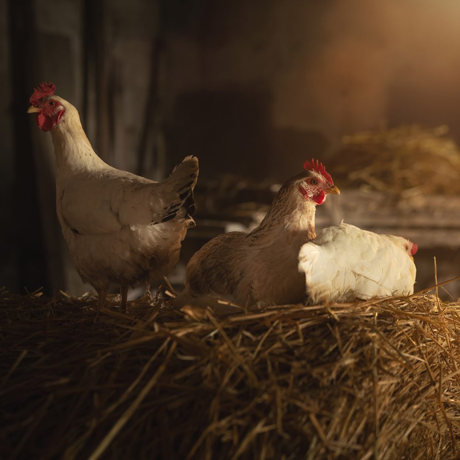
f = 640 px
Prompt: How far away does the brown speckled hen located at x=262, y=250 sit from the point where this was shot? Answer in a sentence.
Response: I'd say 115.3 cm.

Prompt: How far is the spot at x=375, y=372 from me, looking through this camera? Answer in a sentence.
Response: That's 97.7 cm.

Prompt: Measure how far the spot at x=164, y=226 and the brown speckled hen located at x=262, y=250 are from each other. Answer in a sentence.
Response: It's about 23.6 cm.

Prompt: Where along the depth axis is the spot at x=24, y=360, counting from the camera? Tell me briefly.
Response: Maybe 105.0 cm.

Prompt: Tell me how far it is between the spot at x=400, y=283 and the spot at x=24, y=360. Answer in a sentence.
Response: I'd say 67.4 cm.

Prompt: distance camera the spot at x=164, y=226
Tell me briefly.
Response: Depth: 128.4 cm.

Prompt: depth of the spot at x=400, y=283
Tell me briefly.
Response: Somewhere near 116.9 cm.

